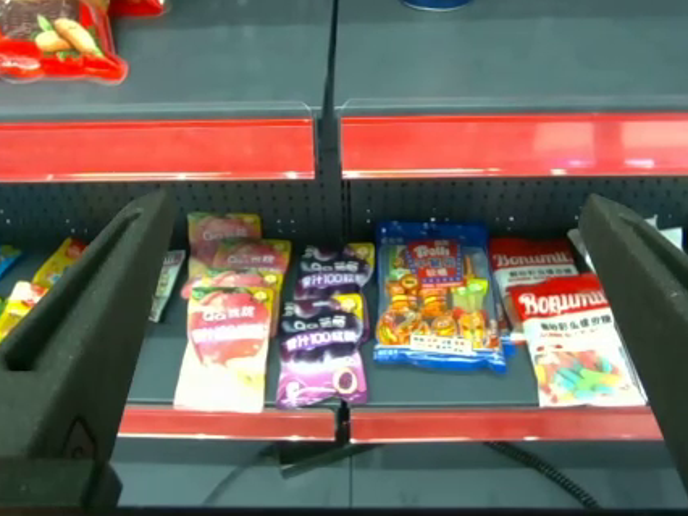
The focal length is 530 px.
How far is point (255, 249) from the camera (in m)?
0.79
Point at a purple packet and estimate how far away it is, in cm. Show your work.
Position in the image: (320, 323)
Edge pixels: (281, 352), (357, 349)
Apparent size = √((357 − 281)² + (352 − 349)²) = 76 px
Actual size ≈ 9.5 cm
Distance = focal length × actual size ÷ apparent size = 530 × 9.5 ÷ 76 = 66.2 cm
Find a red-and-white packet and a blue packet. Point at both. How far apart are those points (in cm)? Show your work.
Red-and-white packet: at (583, 365), depth ≈ 63.7 cm
Blue packet: at (440, 331), depth ≈ 65.9 cm
Offset across the image ≈ 17.2 cm
Depth offset = 65.9 − 63.7 = 2.2 cm
Distance = √(offset across the image² + depth offset²) = √(17.2² + 2.2²) = 17.3 cm
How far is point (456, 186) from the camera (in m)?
0.76
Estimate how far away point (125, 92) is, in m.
0.37
